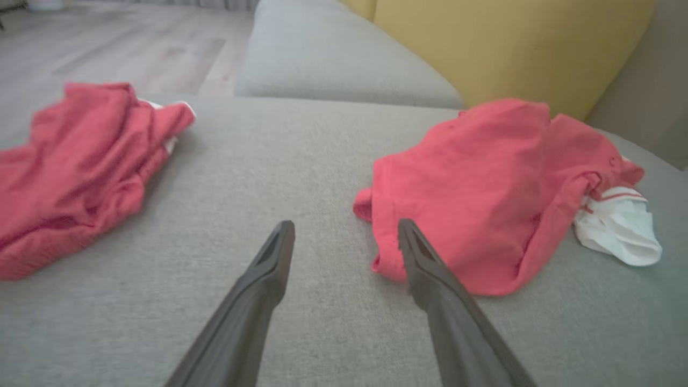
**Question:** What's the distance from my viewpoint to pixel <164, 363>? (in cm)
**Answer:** 13.6 centimetres

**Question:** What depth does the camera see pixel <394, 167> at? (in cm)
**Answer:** 22.3 centimetres

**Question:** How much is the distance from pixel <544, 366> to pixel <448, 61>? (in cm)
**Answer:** 84.3 centimetres

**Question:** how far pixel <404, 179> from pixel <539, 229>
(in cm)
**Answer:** 11.3 centimetres

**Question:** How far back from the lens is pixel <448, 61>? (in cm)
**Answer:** 78.3 centimetres

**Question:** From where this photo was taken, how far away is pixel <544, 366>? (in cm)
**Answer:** 16.4 centimetres

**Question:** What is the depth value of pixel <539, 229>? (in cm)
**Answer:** 20.2 centimetres

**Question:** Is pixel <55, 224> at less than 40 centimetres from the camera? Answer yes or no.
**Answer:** yes

